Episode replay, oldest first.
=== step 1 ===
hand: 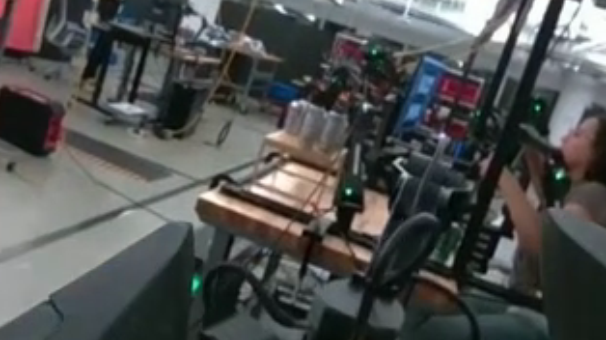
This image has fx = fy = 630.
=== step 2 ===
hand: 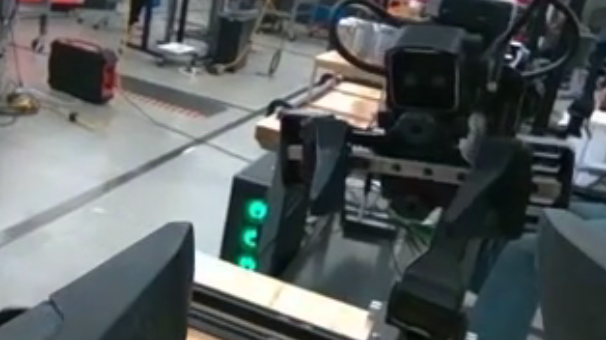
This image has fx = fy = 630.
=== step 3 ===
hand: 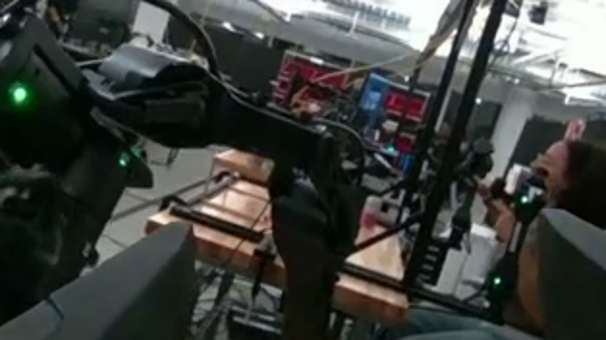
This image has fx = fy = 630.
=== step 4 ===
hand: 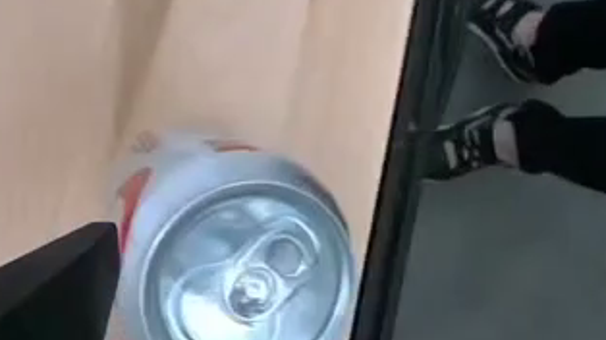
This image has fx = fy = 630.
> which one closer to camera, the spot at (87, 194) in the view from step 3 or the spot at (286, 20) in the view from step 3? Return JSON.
{"estimate": "spot at (87, 194) in the view from step 3"}
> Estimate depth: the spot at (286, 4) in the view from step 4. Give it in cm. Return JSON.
{"estimate_cm": 28}
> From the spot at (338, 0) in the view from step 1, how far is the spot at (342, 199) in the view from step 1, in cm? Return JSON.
{"estimate_cm": 406}
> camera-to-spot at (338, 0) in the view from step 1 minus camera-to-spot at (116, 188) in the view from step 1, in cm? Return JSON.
{"estimate_cm": 136}
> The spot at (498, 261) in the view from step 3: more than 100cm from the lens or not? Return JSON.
{"estimate": true}
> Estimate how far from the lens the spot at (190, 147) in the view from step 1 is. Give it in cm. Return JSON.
{"estimate_cm": 578}
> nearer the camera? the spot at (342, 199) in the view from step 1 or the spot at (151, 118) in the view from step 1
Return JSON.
{"estimate": "spot at (342, 199) in the view from step 1"}
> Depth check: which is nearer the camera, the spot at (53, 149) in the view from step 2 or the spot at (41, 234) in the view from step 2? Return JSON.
{"estimate": "spot at (41, 234) in the view from step 2"}
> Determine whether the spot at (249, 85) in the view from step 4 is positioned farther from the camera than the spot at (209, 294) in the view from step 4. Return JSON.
{"estimate": true}
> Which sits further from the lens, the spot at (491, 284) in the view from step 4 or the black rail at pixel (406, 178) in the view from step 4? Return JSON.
{"estimate": "spot at (491, 284) in the view from step 4"}
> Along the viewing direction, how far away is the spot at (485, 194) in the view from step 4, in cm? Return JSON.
{"estimate_cm": 138}
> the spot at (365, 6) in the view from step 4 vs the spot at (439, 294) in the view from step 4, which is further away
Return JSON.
{"estimate": "spot at (439, 294) in the view from step 4"}
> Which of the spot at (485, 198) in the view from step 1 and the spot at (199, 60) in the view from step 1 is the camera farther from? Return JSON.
{"estimate": "spot at (199, 60) in the view from step 1"}
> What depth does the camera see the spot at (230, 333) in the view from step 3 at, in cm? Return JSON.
{"estimate_cm": 273}
